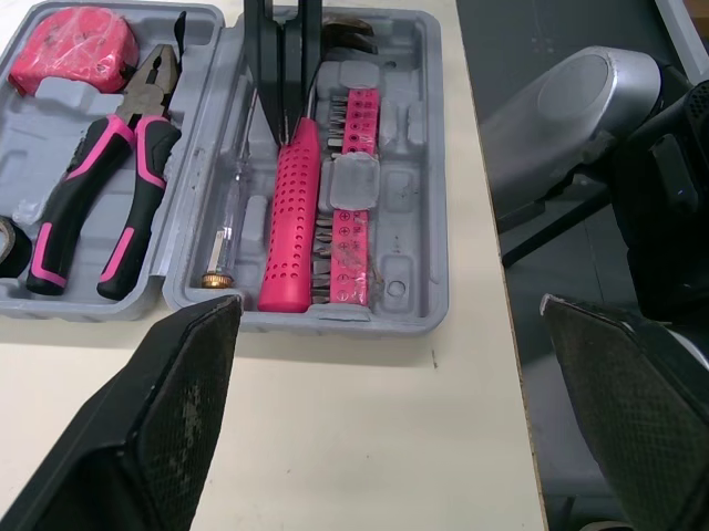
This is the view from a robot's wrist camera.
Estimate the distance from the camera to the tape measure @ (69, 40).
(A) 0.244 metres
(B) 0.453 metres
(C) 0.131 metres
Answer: A
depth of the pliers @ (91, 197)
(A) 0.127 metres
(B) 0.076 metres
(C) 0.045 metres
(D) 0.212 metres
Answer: D
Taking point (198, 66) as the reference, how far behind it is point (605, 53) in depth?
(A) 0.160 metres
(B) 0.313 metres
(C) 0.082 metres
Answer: C
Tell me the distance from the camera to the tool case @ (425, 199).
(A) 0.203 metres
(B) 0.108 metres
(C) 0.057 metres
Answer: A
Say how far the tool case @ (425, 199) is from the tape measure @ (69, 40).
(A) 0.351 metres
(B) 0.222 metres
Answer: B
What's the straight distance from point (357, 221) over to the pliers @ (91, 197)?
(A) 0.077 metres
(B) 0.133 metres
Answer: B
